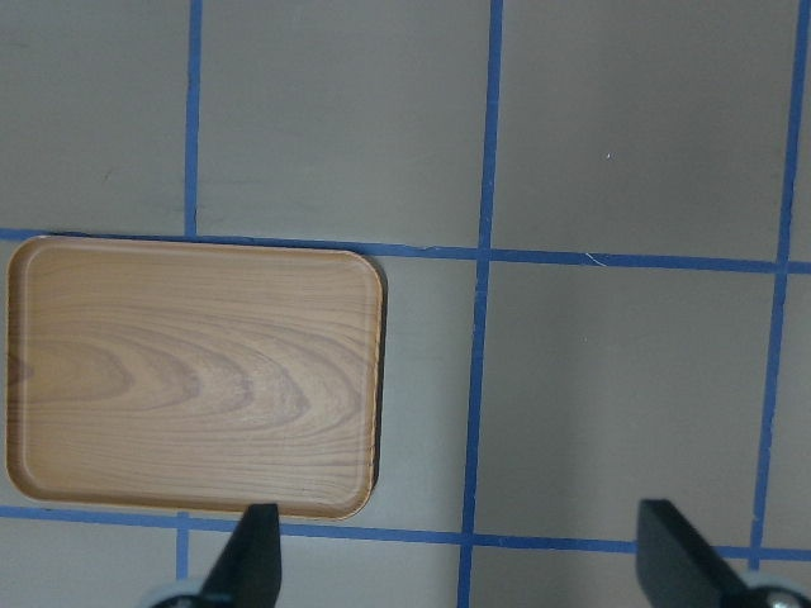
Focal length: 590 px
Input: What's the along-axis gap between the gripper tips and the tray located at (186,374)?
Output: ~0.332 metres
Input: Does reaching the tray mean moving the hand left or right?
Output: Left
